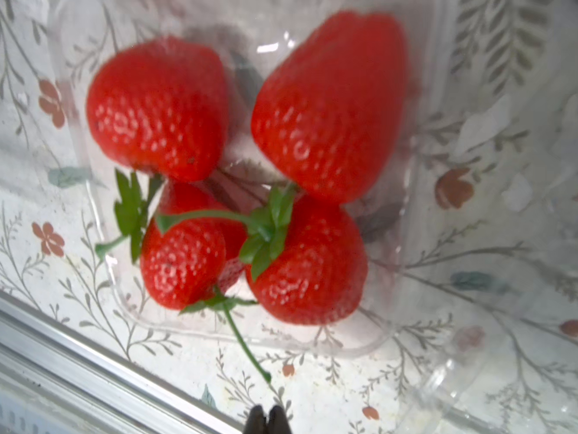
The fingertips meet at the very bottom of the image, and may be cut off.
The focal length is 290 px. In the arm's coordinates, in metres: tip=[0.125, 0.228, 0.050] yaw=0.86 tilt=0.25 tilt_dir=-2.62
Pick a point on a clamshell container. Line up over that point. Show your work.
Clamshell container: pixel (385, 336)
Going straight down, the gripper lands at: (295, 335)
Offset right in the image ~ 0.039 m
Offset up in the image ~ 0.006 m
Image right, in the arm's axes = (cos(yaw), sin(yaw)) = (cos(0.86), sin(0.86)) = (0.652, 0.758)
Image up, in the arm's axes = (-sin(yaw), cos(yaw)) = (-0.758, 0.652)
Move = offset right * image right + offset up * image up = 0.039 * (0.652, 0.758) + 0.006 * (-0.758, 0.652) = (0.021, 0.033) m
Target = tip + move = (0.125, 0.228) + (0.021, 0.033) = (0.146, 0.261) m
Distance to move = sqrt(0.021**2 + 0.033**2) = 0.039 m
Lined up already (within 0.02 m)? 0.039 >= 0.02, so no
